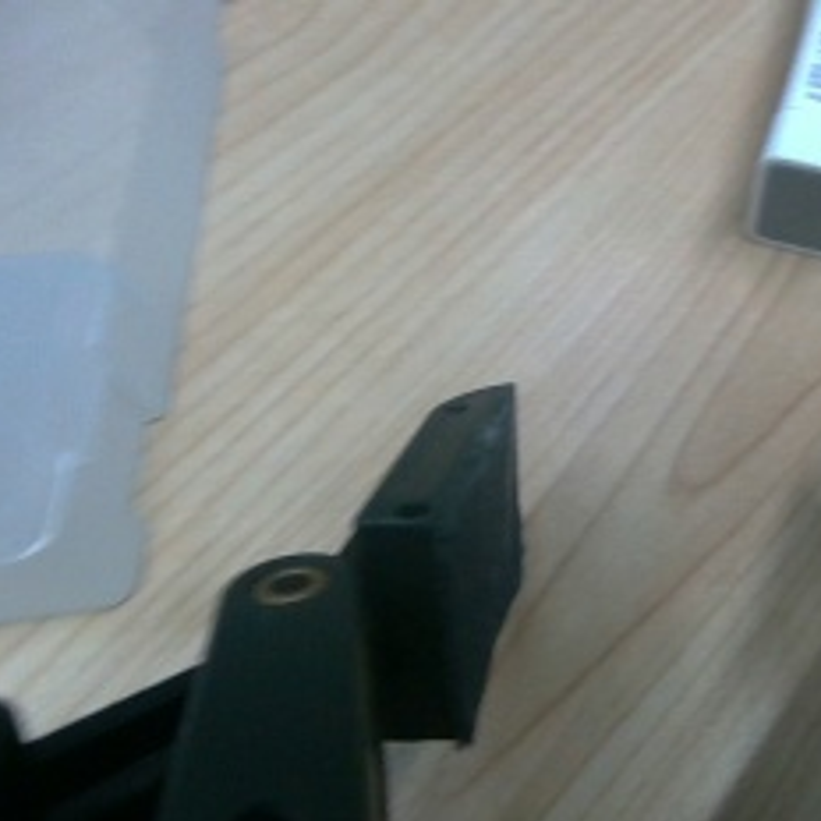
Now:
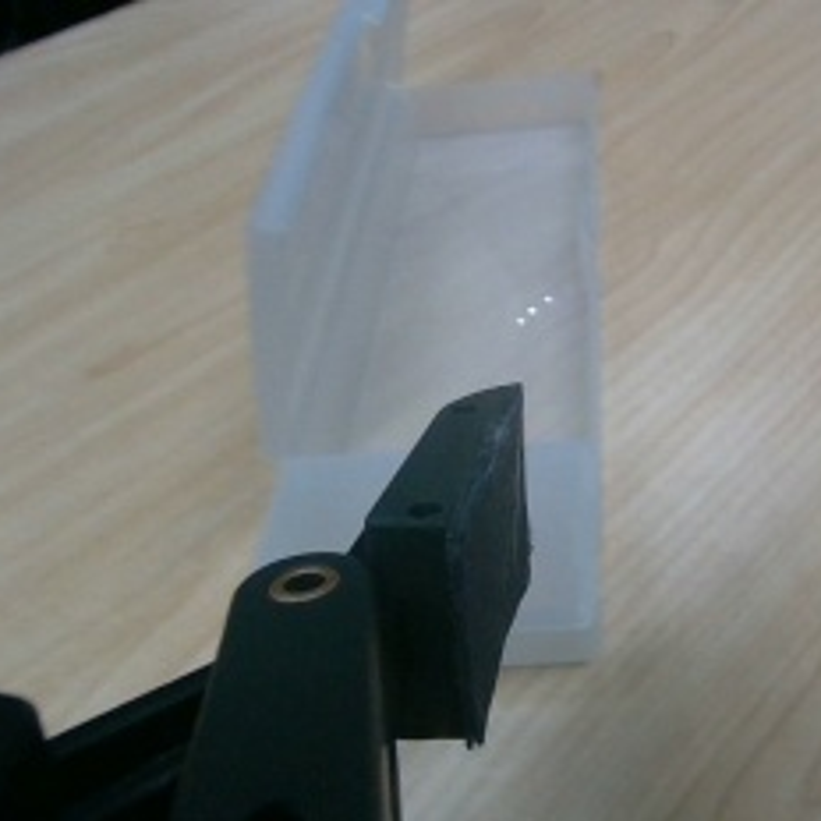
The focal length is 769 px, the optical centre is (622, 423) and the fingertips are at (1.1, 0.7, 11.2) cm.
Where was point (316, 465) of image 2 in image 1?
out of view
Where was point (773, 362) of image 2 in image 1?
[466, 150]
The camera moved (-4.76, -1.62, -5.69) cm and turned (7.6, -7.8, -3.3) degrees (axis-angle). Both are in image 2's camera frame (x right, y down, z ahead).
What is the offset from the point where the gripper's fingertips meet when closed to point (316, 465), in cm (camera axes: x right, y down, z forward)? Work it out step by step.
In image 1: out of view, so can't triangulate
Depth ≈ 16.8 cm
Right of the camera = (x - centre x) × depth / focal length = (316 - 622) × 16.8 / 769 = -6.7 cm
Down from the camera = (y - centre y) × depth / focal length = (465 - 423) × 16.8 / 769 = 0.9 cm
Offset = (right, down, depth) - fingertips = (-6.7, 0.9, 16.8) - (1.1, 0.7, 11.2) = (-7.8, 0.2, 5.6) cm
Between the fingers? no
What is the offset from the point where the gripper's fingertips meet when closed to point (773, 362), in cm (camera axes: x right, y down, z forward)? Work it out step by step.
In image 1: (466, 150)
Lens distortion: small
Without the rotation = (466, 150) rotated by (-7.6, 7.8, 3.3) degrees = (589, 259)
Shift in x = 589 - 773 = -184 px
Pixels from centre = 589 - 622 = -33 px
Depth = (focal length × move right - pixels from centre × move ahead) / shift = (769 × (-4.76) - (-33) × (-5.69)) / (-184) = (-3660.44 - 187.77) / (-184) = -3848.21 / (-184) = 20.9 cm
Right of the camera = (x - centre x) × depth / focal length = (773 - 622) × 20.9 / 769 = 4.1 cm
Down from the camera = (y - centre y) × depth / focal length = (362 - 423) × 20.9 / 769 = -1.7 cm
Offset = (right, down, depth) - fingertips = (4.1, -1.7, 20.9) - (1.1, 0.7, 11.2) = (3.0, -2.4, 9.7) cm
Between the fingers? no
